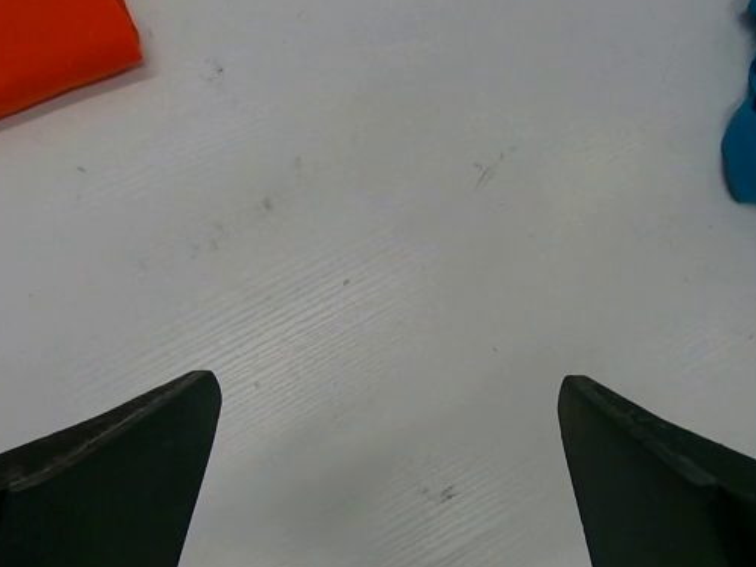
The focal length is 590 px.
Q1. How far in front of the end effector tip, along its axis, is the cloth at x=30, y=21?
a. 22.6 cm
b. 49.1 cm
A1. a

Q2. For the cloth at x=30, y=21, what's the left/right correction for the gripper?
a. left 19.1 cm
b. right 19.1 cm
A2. a

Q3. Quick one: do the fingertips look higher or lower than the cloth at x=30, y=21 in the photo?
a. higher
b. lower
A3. b

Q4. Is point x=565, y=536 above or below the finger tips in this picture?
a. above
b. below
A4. b

